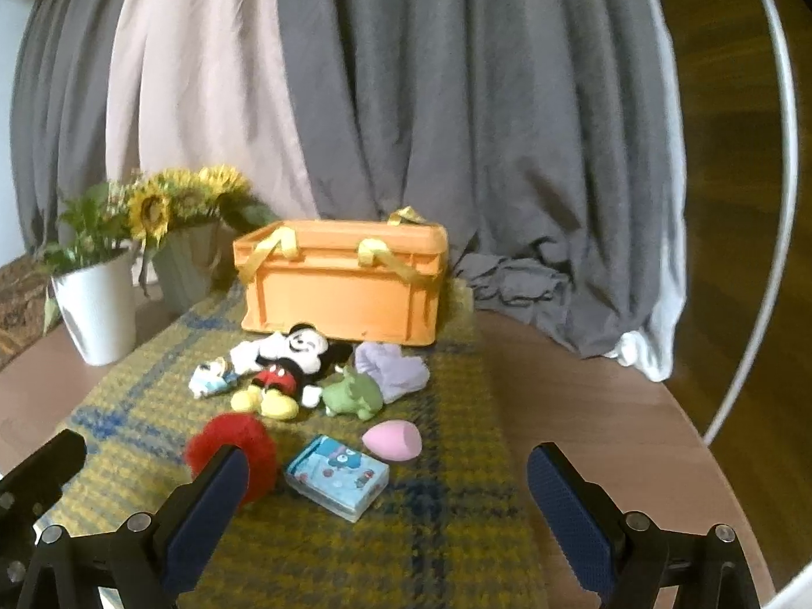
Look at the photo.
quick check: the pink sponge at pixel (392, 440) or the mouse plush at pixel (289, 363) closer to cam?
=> pink sponge
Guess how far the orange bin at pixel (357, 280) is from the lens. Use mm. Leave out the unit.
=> 466
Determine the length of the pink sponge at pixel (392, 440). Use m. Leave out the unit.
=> 0.053
